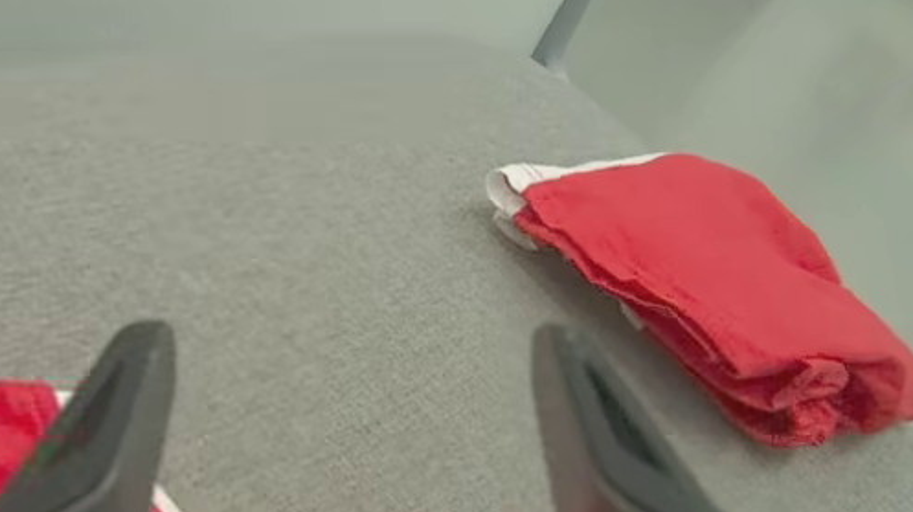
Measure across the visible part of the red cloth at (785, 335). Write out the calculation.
Actual size: about 15.3 cm
Endpoints: (601, 169), (886, 426)
Size in the image = sqrt((886 - 601)^2 + (426 - 169)^2) = 384 px
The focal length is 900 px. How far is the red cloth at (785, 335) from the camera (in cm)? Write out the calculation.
Distance = focal length * actual size / size in the image = 900 * 15.3 / 384 = 35.9 cm
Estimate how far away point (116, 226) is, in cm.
30.0
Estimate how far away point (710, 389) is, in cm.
34.5
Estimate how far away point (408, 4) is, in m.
0.92
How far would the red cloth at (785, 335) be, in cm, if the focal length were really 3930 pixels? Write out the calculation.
Distance = focal length * actual size / size in the image = 3930 * 15.3 / 384 = 156.6 cm
